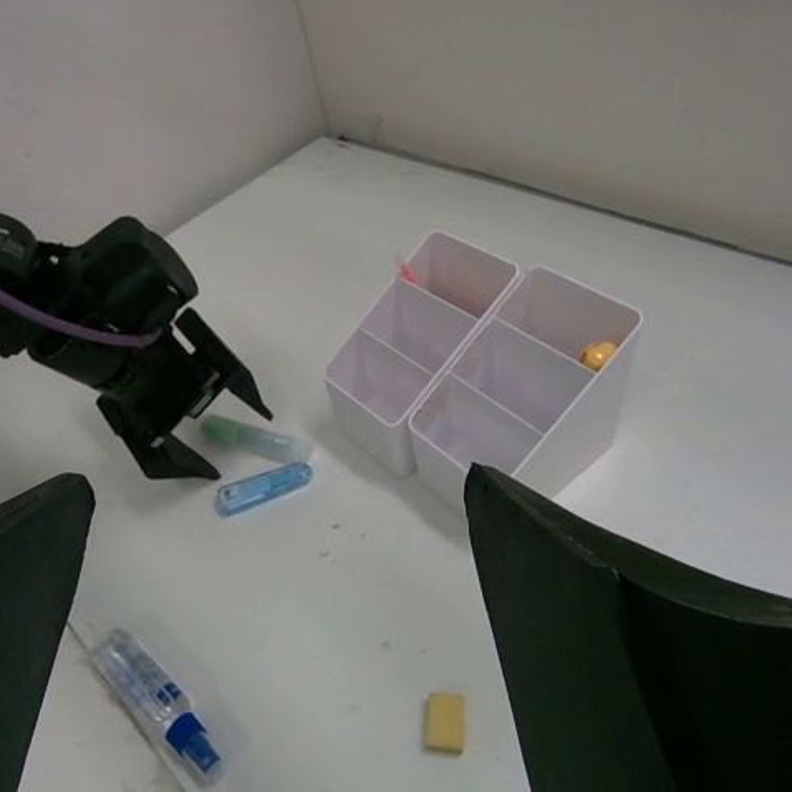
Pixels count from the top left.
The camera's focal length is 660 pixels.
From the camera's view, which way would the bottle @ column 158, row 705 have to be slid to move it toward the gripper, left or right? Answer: right
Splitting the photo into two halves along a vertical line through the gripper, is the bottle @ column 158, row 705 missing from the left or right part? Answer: right
